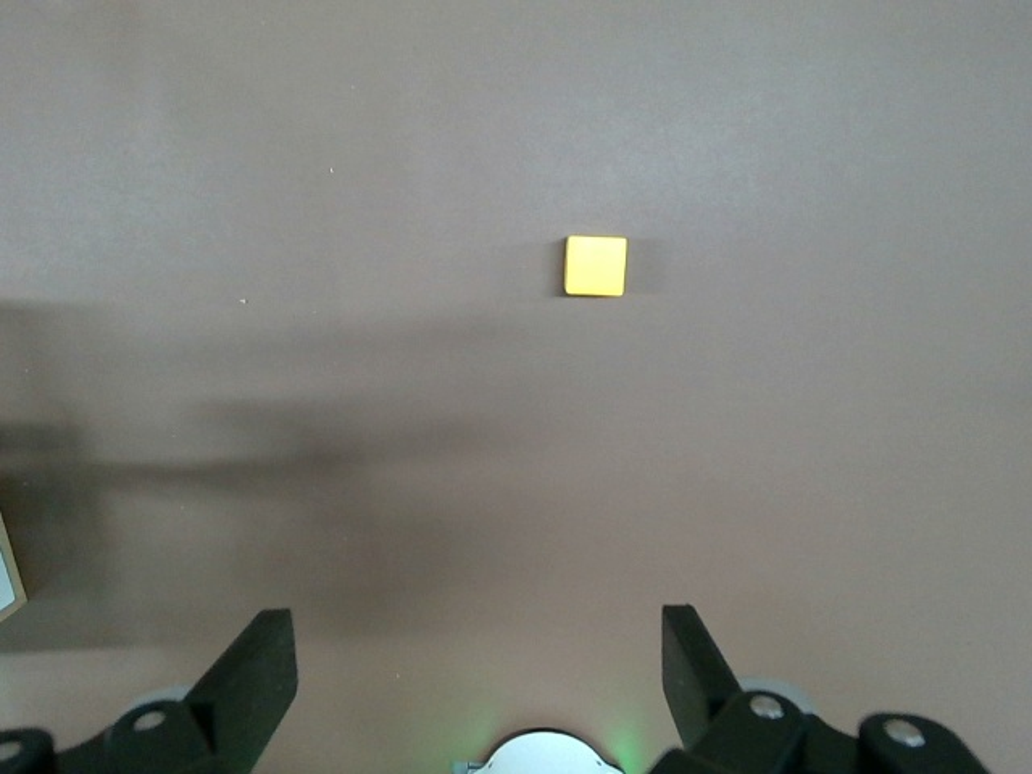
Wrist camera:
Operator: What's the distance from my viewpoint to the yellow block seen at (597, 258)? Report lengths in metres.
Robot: 0.546 m.
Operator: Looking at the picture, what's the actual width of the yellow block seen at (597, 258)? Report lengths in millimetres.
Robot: About 52 mm.
